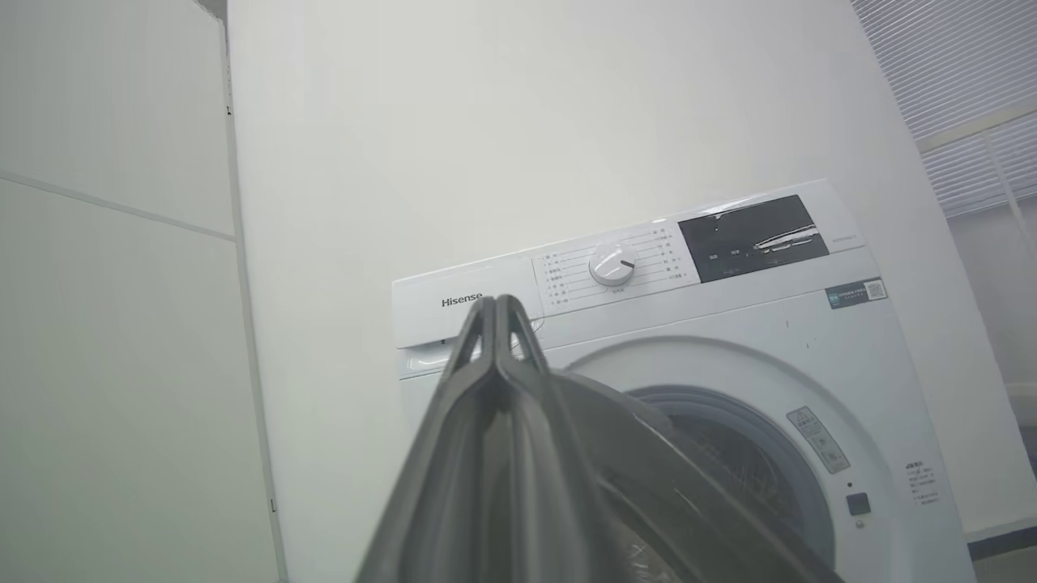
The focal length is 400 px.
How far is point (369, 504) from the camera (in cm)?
107.3
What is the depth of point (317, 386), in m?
1.162
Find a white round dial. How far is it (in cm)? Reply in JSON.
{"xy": [609, 265], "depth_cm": 49.6}
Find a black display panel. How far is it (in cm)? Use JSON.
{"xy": [754, 239], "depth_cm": 48.8}
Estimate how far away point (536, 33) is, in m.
1.252
